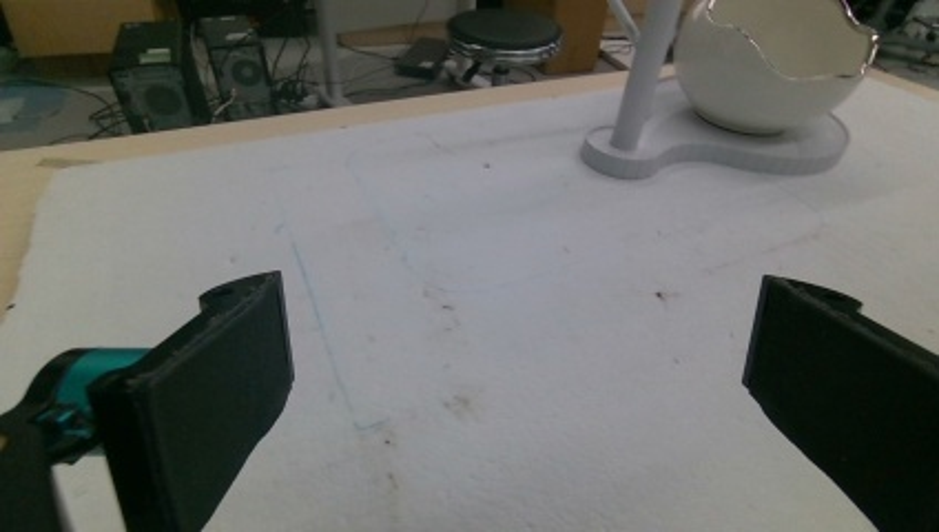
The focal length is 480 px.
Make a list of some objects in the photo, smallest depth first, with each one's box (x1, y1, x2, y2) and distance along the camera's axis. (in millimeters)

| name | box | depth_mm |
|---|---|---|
| white ceramic bowl | [675, 0, 877, 135] | 331 |
| white plastic stand | [580, 0, 850, 180] | 383 |
| black round stool | [447, 9, 563, 86] | 1191 |
| black computer tower | [109, 22, 210, 133] | 1215 |
| black computer tower | [199, 16, 277, 122] | 1394 |

